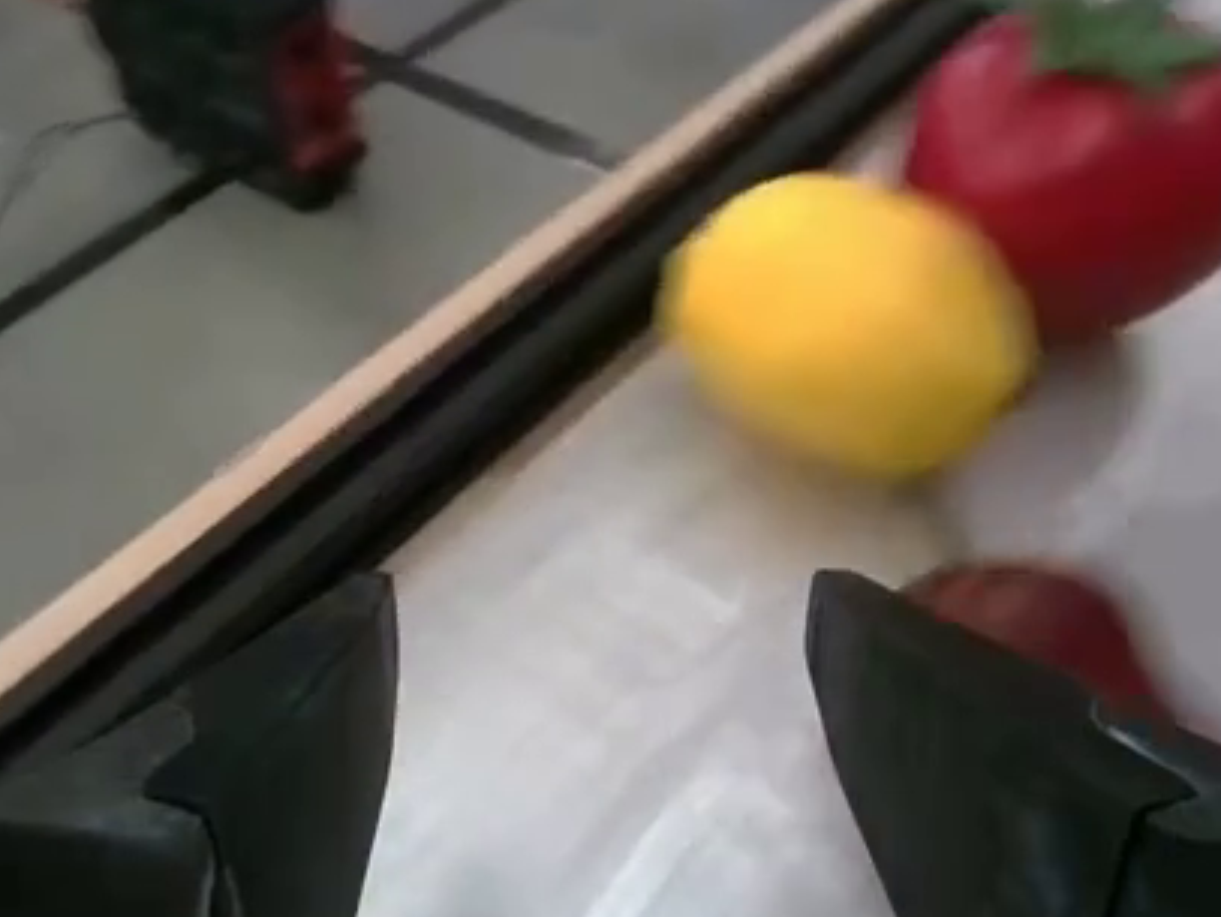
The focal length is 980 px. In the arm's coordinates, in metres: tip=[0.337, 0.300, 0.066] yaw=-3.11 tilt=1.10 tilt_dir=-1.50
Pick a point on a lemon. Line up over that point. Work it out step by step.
Lemon: pixel (846, 317)
Going straight down, the gripper lands at: (607, 842)
Offset right in the image ≈ 0.046 m
Offset up in the image ≈ 0.072 m
Image right, in the arm's axes = (cos(yaw), sin(yaw)) = (cos(-3.11), sin(-3.11)) = (-1.000, -0.032)
Image up, in the arm's axes = (-sin(yaw), cos(yaw)) = (0.032, -1.000)
Move = offset right × image right + offset up × image up = 0.046 × (-1.000, -0.032) + 0.072 × (0.032, -1.000) = (-0.044, -0.073) m
New position = tip + move = (0.337, 0.300) + (-0.044, -0.073) = (0.293, 0.227) m
Length of the move = √((-0.044)² + (-0.073)²) = 0.085 m
Lined up to begin with (within 0.02 m)? 0.085 ≥ 0.02, so no
